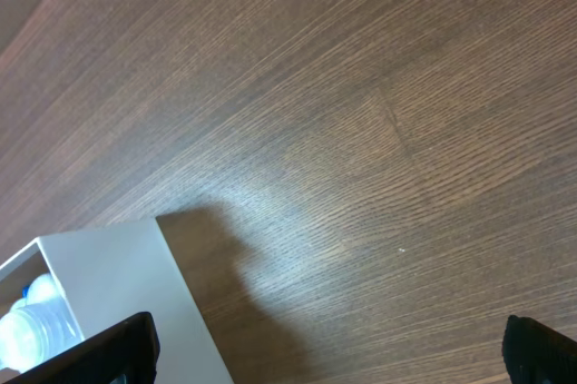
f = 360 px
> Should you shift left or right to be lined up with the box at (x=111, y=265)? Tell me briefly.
Left, as far as I can tell.
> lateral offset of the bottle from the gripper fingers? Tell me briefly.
20.7cm to the left, roughly.
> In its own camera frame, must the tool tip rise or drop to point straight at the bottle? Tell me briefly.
Should be down.
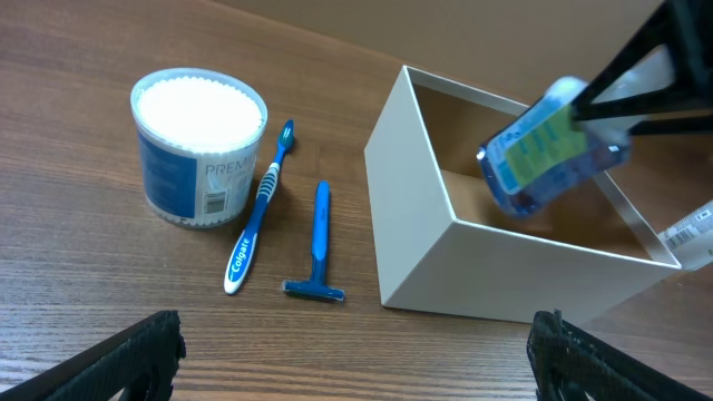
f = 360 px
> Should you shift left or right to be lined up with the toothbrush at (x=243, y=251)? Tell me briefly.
Left, as far as I can tell.
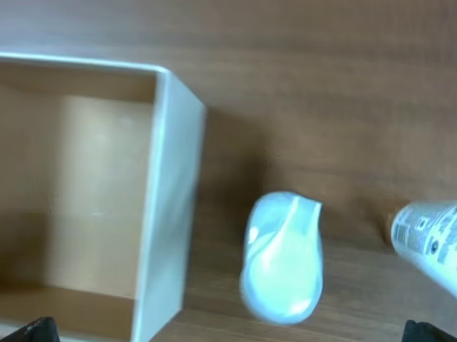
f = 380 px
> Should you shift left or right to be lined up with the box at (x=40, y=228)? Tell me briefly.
Left, as far as I can tell.
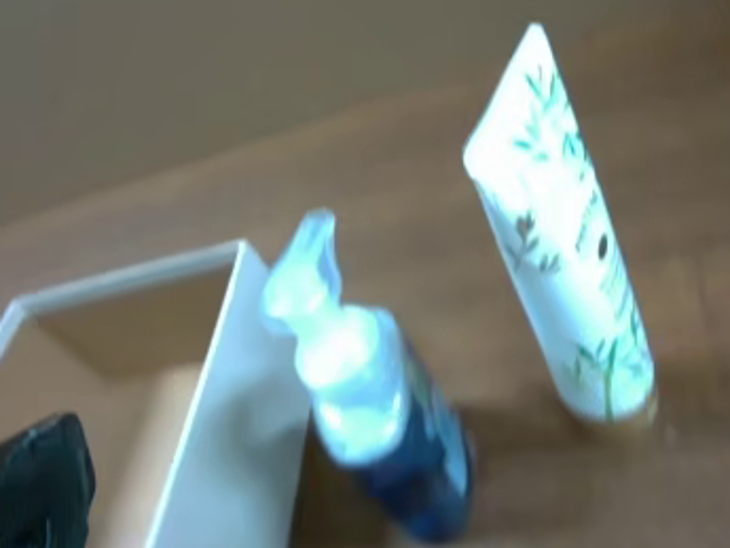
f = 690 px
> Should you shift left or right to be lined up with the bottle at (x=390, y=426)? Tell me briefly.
Left, as far as I can tell.
